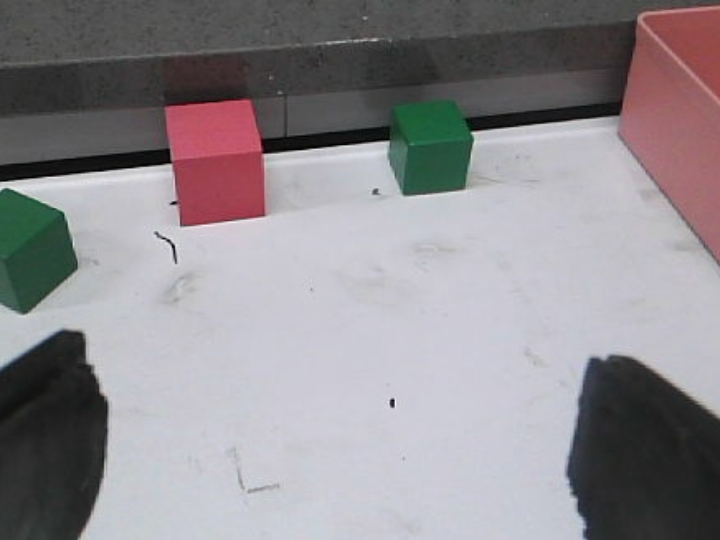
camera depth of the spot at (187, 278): 52.6 cm
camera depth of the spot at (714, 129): 52.9 cm
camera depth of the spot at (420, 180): 58.4 cm
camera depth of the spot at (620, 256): 55.9 cm
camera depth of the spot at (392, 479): 43.3 cm
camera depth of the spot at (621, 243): 56.8 cm
